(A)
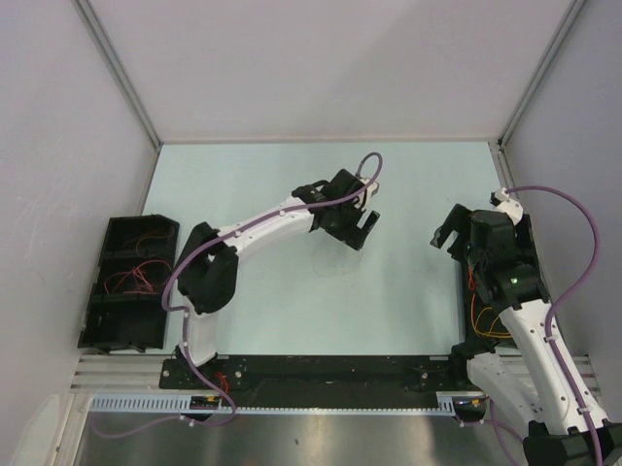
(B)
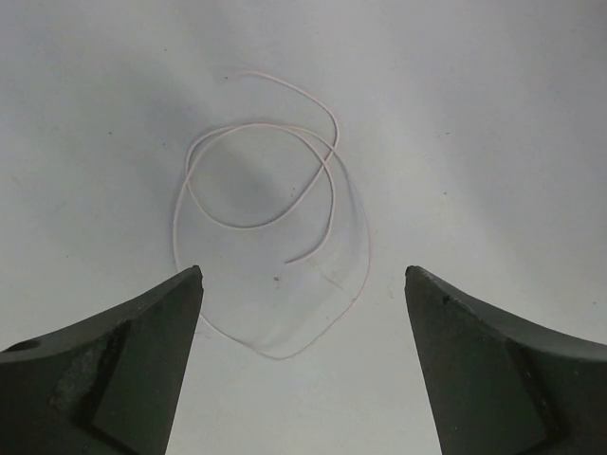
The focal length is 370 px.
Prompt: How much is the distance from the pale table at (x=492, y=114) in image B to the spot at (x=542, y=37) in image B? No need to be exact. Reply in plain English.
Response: They're about 2 in apart.

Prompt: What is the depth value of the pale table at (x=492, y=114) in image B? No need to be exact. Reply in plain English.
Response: Around 9 in.

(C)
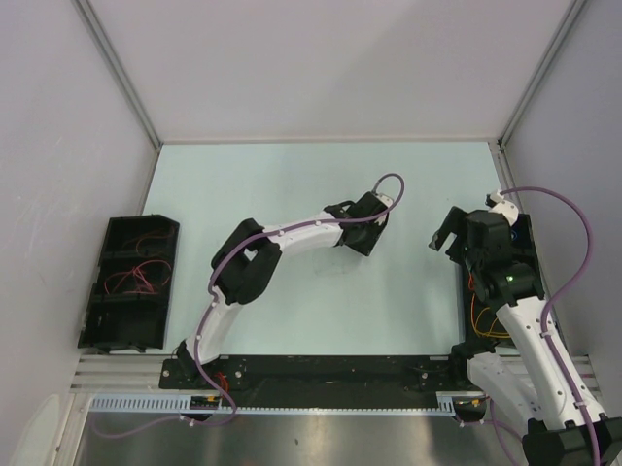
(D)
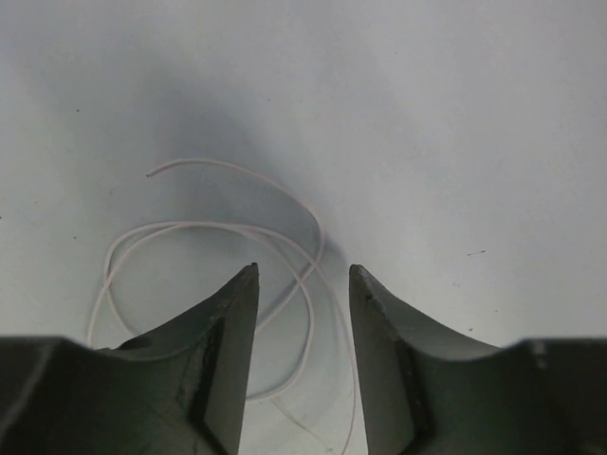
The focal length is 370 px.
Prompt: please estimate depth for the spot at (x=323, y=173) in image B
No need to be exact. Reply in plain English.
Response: About 9 in.

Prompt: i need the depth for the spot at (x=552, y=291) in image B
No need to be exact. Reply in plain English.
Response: I'd say 11 in.

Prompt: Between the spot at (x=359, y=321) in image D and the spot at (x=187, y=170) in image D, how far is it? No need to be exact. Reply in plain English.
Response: It comes to 4 in.

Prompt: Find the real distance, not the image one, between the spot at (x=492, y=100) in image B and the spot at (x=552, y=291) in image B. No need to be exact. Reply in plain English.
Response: That's roughly 6 in.

